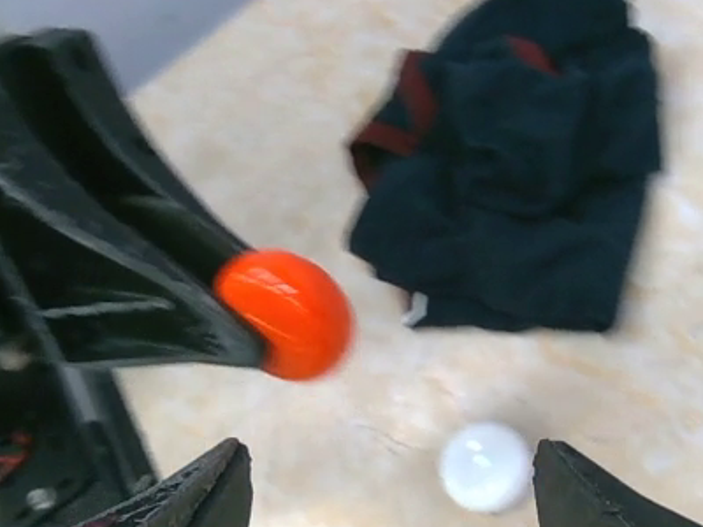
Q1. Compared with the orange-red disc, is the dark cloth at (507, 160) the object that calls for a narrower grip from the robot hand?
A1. no

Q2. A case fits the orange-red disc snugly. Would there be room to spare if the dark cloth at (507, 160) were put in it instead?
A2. no

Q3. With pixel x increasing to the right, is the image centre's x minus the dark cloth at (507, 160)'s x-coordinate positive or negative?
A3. negative

